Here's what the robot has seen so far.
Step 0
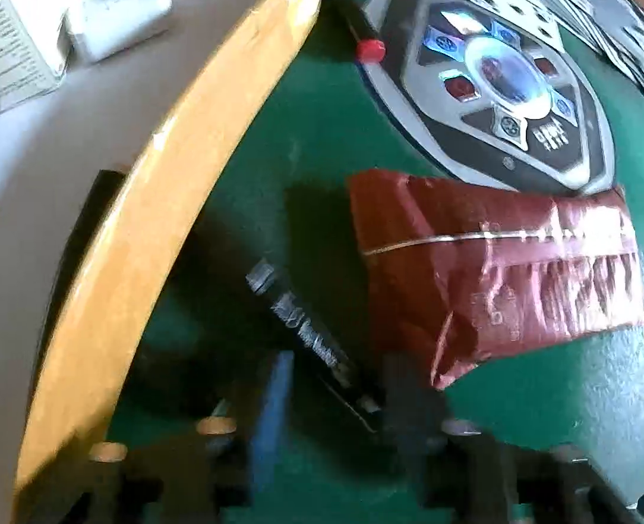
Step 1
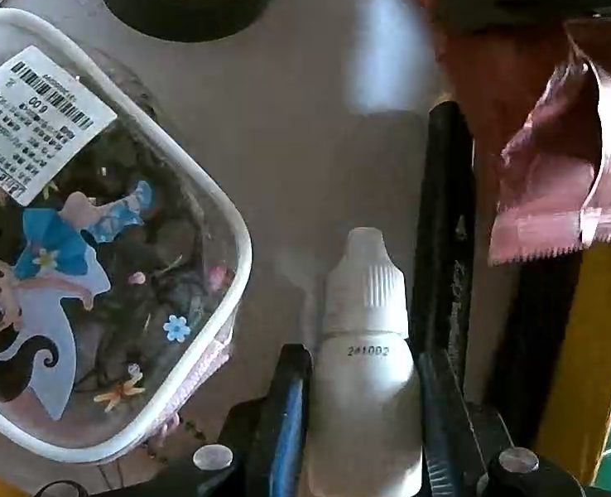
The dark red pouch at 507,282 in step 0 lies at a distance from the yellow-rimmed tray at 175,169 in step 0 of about 11.6 cm.
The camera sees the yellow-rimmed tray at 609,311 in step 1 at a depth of 12.9 cm.
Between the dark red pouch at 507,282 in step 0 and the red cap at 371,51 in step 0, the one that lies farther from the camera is the red cap.
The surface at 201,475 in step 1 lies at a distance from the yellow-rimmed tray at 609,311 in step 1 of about 12.0 cm.
